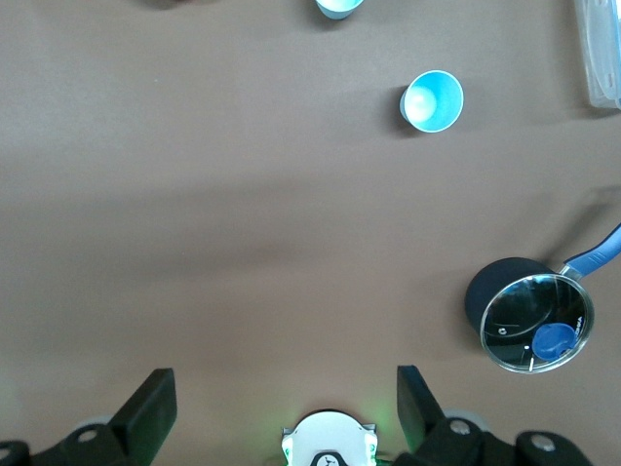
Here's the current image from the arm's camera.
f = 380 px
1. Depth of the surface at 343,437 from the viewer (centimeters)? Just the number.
68.7
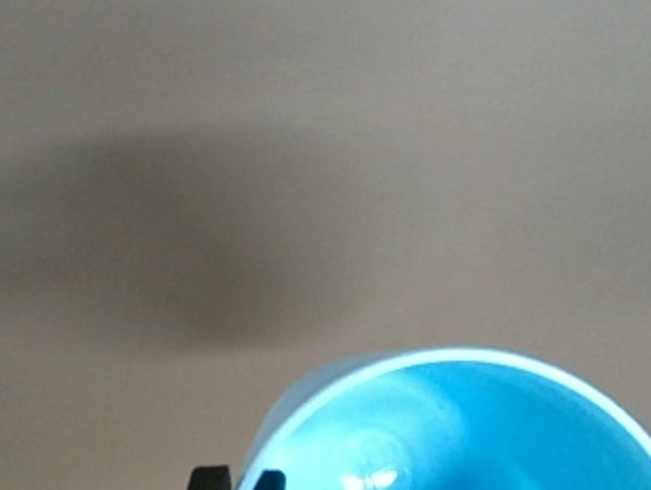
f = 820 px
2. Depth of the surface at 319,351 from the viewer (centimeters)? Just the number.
33.7
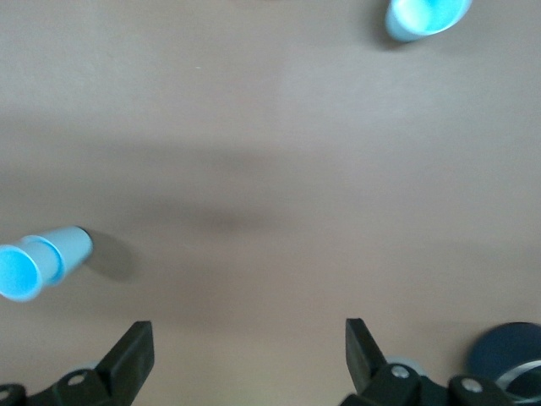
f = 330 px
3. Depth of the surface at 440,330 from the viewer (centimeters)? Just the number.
52.9
